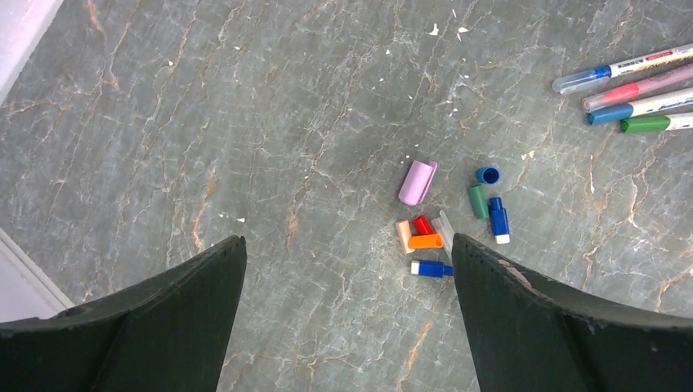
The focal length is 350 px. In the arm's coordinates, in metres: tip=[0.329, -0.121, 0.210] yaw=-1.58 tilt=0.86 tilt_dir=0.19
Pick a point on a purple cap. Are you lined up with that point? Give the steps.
Purple cap: pixel (417, 181)
Going straight down, the gripper lands at: (394, 207)
Gap right in the image ≈ 0.022 m
Gap up in the image ≈ 0.025 m
Image right, in the arm's axes = (cos(yaw), sin(yaw)) = (cos(-1.58), sin(-1.58)) = (-0.009, -1.000)
Image up, in the arm's axes = (-sin(yaw), cos(yaw)) = (1.000, -0.009)
Move = gap right · image right + gap up · image up = 0.022 · (-0.009, -1.000) + 0.025 · (1.000, -0.009) = (0.025, -0.022) m
Goal = tip + move = (0.329, -0.121) + (0.025, -0.022) = (0.354, -0.143) m
Distance to move = √(0.025² + (-0.022)²) = 0.033 m
Lined up (within 0.02 m)? 0.033 ≥ 0.02, so no
